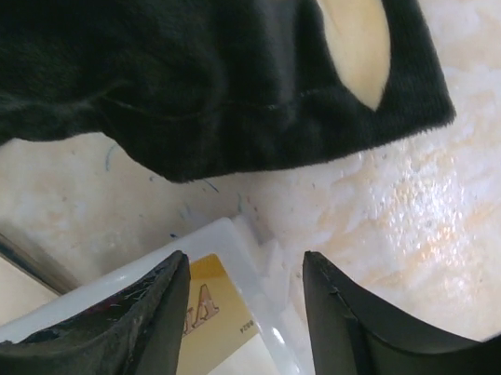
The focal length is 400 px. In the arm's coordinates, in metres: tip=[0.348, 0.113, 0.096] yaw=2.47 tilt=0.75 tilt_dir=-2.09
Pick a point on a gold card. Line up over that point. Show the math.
Gold card: pixel (221, 328)
Spot straight below the gripper: (249, 255)
Gap right in the image ≈ -0.020 m
Gap up in the image ≈ -0.048 m
Image right, in the arm's axes = (cos(yaw), sin(yaw)) = (cos(2.47), sin(2.47)) = (-0.783, 0.622)
Image up, in the arm's axes = (-sin(yaw), cos(yaw)) = (-0.622, -0.783)
Move = gap right × image right + gap up × image up = -0.020 × (-0.783, 0.622) + (-0.048) × (-0.622, -0.783) = (0.046, 0.025) m
Target = tip + move = (0.348, 0.113) + (0.046, 0.025) = (0.394, 0.138) m
Distance to move = √(0.046² + 0.025²) = 0.052 m
Lined up before moving (within 0.02 m)? 0.052 ≥ 0.02, so no
